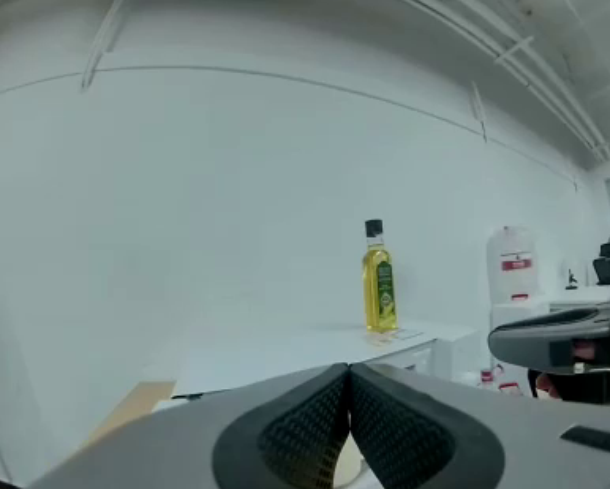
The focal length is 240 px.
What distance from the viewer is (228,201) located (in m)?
0.93

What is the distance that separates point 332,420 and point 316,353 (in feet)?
0.80

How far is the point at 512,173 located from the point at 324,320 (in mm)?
2003

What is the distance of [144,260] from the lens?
819 millimetres

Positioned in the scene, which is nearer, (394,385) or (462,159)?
(394,385)

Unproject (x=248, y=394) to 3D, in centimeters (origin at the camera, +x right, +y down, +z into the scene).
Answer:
(-2.2, 5.5, 8.0)

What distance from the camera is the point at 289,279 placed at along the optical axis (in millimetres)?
943

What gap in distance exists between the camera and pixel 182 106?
93.5cm

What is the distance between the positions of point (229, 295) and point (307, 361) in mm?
654

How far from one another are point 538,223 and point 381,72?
189.3 cm

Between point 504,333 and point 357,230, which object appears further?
point 357,230

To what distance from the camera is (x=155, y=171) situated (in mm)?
871

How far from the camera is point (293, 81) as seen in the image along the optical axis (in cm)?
110.1

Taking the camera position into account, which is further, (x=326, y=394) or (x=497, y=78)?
(x=497, y=78)

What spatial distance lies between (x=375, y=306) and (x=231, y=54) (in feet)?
4.44

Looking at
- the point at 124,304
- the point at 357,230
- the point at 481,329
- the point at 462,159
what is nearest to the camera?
the point at 124,304

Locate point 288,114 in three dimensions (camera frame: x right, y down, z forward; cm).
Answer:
(-9.1, -61.1, 105.9)

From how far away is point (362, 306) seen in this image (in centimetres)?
100.2

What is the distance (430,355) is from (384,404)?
30.2 centimetres

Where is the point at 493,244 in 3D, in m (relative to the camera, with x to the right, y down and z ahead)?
(1.204, -0.004, 1.247)

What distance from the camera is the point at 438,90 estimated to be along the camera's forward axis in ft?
4.68

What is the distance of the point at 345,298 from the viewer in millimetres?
989

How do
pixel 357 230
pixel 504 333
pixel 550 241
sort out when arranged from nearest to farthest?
pixel 504 333
pixel 357 230
pixel 550 241
